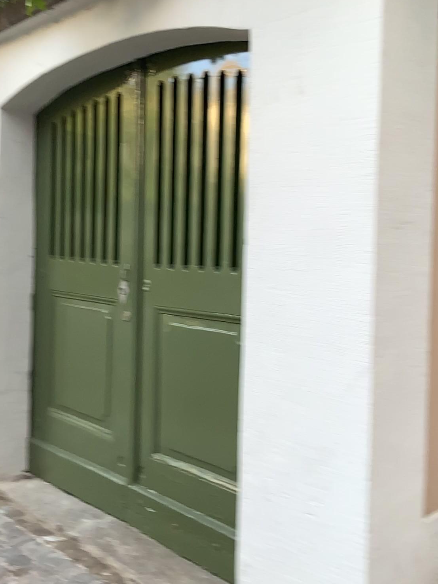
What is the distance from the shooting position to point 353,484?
1632mm

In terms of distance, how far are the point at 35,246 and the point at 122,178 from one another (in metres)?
0.77

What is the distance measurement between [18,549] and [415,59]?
2.25 meters

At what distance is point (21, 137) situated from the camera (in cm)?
307

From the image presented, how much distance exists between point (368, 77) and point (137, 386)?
160 cm

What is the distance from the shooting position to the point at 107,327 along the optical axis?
2.81 meters

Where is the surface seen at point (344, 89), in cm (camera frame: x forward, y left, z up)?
(162, -32, 52)

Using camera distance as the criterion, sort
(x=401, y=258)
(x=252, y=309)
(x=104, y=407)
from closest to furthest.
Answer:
(x=401, y=258), (x=252, y=309), (x=104, y=407)

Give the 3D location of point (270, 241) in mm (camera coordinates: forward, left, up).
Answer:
(1827, -148, 147)

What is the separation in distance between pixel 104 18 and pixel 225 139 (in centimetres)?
74

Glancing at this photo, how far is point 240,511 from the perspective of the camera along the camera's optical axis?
1.95 m

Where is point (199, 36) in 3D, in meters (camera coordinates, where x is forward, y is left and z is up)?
(2.06, 0.07, 0.85)

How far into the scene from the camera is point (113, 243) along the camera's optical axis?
276 cm

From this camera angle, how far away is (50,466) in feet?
10.3

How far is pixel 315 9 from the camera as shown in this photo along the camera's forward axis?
168 cm

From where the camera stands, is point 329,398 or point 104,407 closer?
point 329,398

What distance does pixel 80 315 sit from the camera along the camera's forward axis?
2.97 meters

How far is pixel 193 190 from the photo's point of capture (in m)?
2.37

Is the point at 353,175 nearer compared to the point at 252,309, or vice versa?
the point at 353,175

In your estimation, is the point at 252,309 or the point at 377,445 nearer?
the point at 377,445

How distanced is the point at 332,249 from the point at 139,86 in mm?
1323

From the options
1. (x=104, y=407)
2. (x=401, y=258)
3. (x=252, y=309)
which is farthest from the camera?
(x=104, y=407)

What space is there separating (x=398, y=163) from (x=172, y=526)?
5.39 ft
